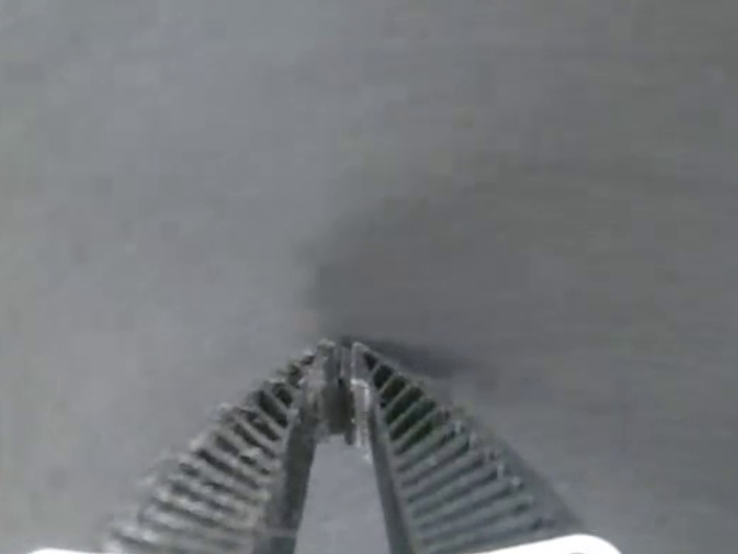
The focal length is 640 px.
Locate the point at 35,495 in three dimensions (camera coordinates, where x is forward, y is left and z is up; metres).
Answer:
(0.135, 0.069, -0.046)

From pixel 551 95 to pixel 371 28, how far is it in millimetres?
33

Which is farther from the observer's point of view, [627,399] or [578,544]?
[627,399]

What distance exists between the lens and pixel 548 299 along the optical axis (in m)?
0.117

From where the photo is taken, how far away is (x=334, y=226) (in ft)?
0.386

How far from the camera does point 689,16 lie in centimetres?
10.5

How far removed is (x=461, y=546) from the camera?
0.082 meters

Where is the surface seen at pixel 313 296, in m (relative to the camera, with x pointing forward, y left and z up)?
(0.121, 0.011, -0.004)

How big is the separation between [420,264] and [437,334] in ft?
0.046

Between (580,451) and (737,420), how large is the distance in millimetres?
29

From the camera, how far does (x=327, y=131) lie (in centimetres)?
11.4

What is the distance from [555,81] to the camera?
109mm

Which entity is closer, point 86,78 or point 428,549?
point 428,549

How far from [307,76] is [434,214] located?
0.108 feet

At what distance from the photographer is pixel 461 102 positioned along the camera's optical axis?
111mm

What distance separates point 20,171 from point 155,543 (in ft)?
0.251

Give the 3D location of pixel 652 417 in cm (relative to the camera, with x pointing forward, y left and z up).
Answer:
(12.0, -5.3, -2.7)

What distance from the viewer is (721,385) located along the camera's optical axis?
4.63 inches

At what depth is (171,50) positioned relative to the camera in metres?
0.114
